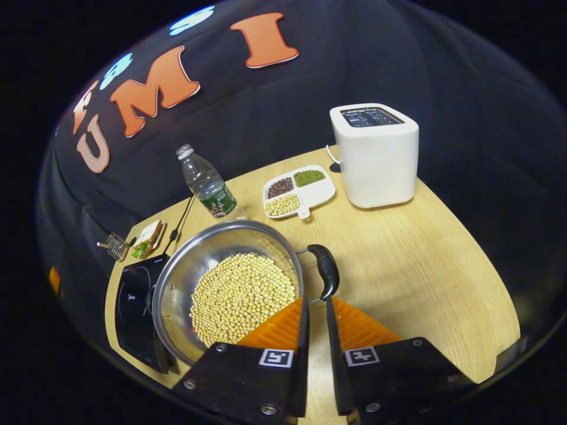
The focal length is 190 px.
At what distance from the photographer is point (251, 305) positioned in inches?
8.64

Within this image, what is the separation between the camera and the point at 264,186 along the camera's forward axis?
1.490 feet

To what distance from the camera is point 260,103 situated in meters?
0.484

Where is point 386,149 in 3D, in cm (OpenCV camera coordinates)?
(13.2, -9.7, 20.8)

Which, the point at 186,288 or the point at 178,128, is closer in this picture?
the point at 186,288

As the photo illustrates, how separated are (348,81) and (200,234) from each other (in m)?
0.603

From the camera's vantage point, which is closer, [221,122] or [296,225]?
[296,225]

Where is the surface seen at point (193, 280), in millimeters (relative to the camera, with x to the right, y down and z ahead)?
(-164, 131, 287)

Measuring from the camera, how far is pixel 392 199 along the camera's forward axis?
263 mm

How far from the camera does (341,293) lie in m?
0.211

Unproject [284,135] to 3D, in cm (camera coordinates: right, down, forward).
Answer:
(-0.5, -28.5, 57.2)

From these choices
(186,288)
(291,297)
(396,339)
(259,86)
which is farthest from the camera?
(259,86)

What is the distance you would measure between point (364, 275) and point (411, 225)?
11.7 centimetres

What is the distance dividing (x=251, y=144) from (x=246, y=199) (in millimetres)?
243

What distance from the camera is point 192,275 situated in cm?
28.9

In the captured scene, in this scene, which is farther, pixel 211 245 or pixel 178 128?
pixel 178 128

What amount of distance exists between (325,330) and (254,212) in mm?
308

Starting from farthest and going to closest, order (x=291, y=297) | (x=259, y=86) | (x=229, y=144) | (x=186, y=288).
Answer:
(x=229, y=144), (x=259, y=86), (x=186, y=288), (x=291, y=297)

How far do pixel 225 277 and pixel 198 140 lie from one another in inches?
20.59

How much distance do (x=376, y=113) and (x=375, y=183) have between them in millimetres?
169

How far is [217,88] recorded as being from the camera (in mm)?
422

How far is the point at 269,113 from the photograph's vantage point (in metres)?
0.511

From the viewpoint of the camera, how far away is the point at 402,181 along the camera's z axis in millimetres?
237
